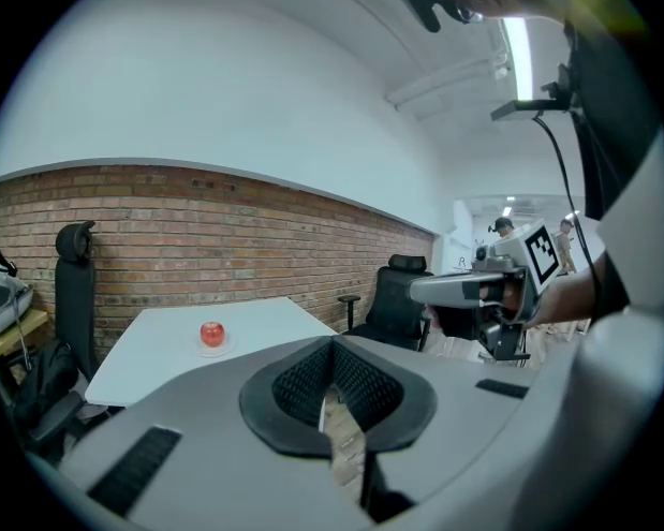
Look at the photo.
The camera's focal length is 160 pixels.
**Question:** Compare point 206,149 with point 202,301: which one is closer to the camera?
**Answer:** point 206,149

**Question:** Estimate depth: point 381,219. In cm, please. Digits only.
**Answer:** 151.9

**Question:** Who's farther from the camera here, point 315,196 or point 183,281?
**Answer:** point 315,196

**Question:** Report the point-to-point distance between point 183,281 and point 381,219. In cm, please. Digits only.
**Answer:** 159.5

**Question:** Give me the range from the camera to point 393,298. In cm, please. Digits only.
**Answer:** 133.0

**Question:** the depth at point 401,176? In cm, please. Digits only.
**Answer:** 146.1

**Question:** Length of the straight line joining point 206,149 and point 202,301? In cm, please. Digits only.
**Answer:** 72.8

**Question:** Compute the norm of the vector from point 315,196 to point 393,298. In cm, please. Digits only.
**Answer:** 102.7

